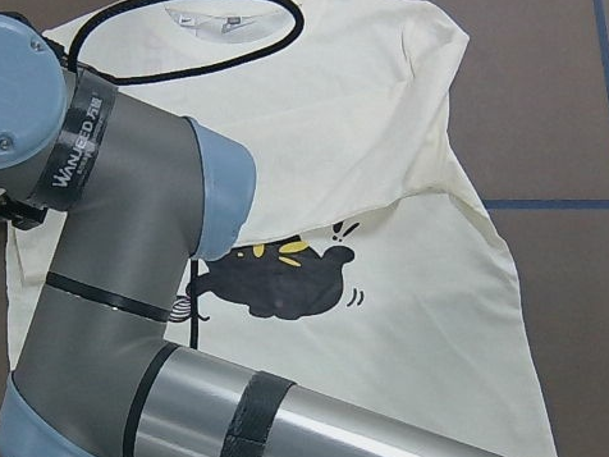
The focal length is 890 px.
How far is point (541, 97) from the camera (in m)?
0.946
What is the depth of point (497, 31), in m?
0.978
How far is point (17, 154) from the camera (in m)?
0.451
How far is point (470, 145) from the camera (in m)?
0.928
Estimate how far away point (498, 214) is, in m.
0.897
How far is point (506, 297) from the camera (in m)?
0.861
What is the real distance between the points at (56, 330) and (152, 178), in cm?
9.9
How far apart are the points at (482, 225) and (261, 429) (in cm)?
49.7
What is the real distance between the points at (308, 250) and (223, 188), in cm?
39.1
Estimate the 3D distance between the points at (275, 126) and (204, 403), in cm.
51.5
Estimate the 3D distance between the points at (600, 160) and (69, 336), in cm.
65.5
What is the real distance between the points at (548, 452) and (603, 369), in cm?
10.3
